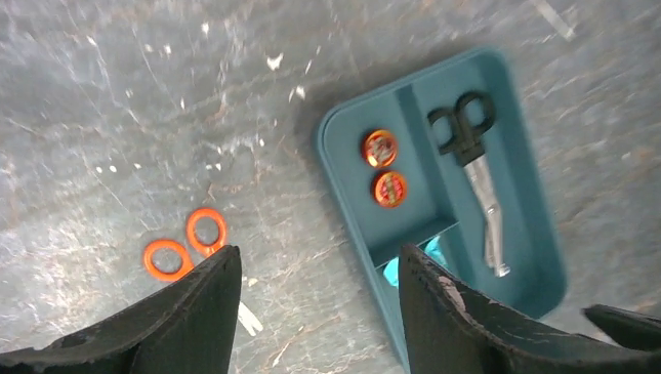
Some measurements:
Range to the surface at (384, 69)? Give it in metres.
Answer: 0.313 m
Guess how far the surface at (478, 201) is from the lens. Give it in metres.
Answer: 0.347 m
The surface at (104, 189) or the surface at (449, 268), which one's closer?
Answer: the surface at (104, 189)
Report the depth value at the surface at (344, 59). Give it in metres.
Answer: 0.302 m
